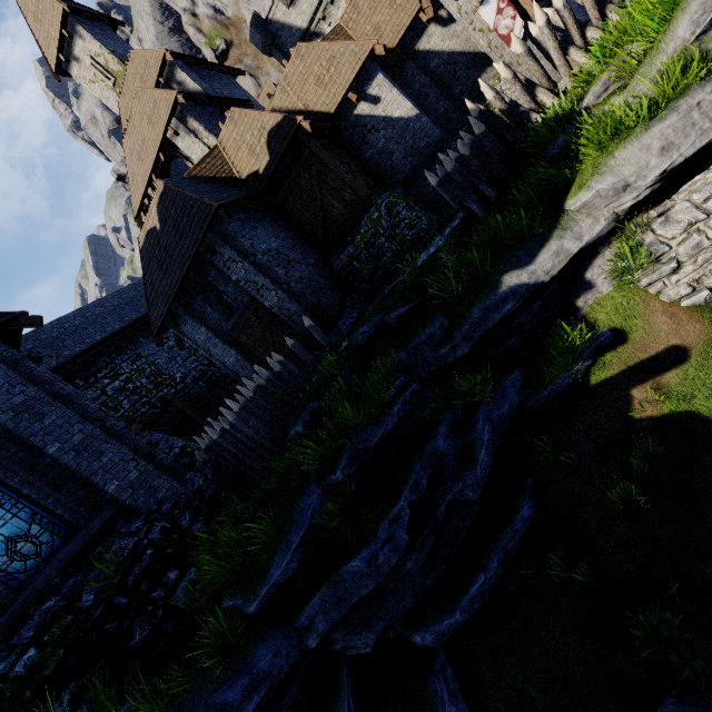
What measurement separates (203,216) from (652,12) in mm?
12047

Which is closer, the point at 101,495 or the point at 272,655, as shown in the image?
the point at 272,655

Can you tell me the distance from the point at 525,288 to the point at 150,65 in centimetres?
2249

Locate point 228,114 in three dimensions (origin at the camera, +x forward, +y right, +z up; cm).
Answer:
(1471, -526, 1000)

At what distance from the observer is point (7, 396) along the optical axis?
7898mm

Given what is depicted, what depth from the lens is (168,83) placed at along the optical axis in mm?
18125

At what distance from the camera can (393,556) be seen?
232 inches

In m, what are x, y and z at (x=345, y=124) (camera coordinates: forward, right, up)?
(14.93, -0.44, 9.73)

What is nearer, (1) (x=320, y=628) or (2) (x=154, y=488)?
(1) (x=320, y=628)

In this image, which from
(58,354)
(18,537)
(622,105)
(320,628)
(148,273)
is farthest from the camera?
(58,354)

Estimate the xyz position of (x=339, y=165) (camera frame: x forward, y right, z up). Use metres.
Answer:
(13.11, -0.59, 7.03)

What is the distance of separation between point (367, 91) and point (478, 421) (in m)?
13.8

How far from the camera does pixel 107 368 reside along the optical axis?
2233cm

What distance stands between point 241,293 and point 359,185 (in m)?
5.97

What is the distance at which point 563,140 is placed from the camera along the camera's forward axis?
8.00m

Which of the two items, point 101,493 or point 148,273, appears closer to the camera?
point 101,493

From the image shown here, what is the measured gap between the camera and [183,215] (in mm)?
12758

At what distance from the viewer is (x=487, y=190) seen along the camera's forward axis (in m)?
9.33

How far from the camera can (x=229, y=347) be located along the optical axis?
1485cm

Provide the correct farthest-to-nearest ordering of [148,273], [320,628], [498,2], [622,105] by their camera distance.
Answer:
[148,273] > [498,2] > [622,105] > [320,628]

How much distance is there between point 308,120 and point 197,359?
1985 cm

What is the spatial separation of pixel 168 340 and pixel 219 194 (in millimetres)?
16800

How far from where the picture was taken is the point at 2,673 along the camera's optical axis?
219 inches
